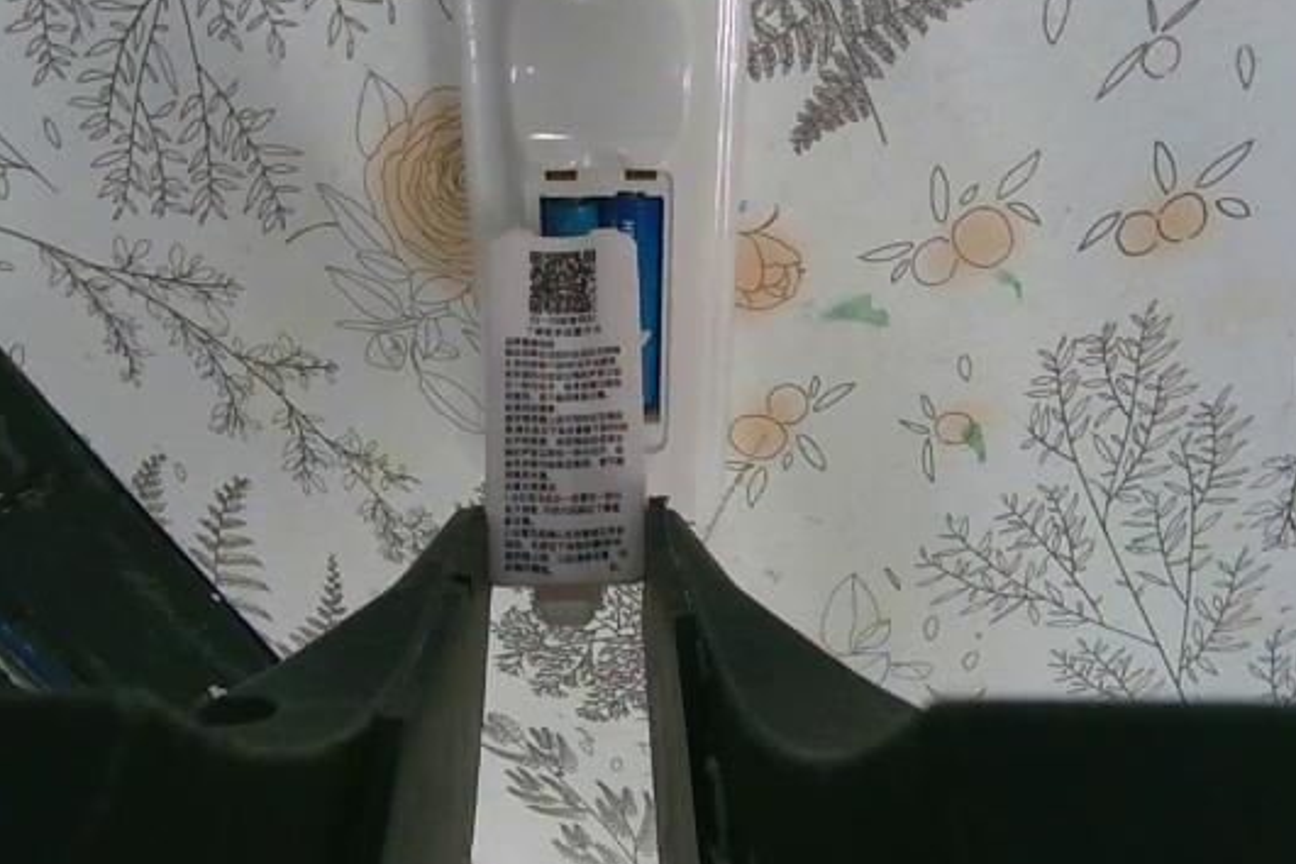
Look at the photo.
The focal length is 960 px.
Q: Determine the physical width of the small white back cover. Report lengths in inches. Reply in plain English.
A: Around 0.9 inches, I'd say.
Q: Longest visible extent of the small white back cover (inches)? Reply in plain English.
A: 2.1 inches.
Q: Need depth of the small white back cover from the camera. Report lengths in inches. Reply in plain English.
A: It's about 5.7 inches away.
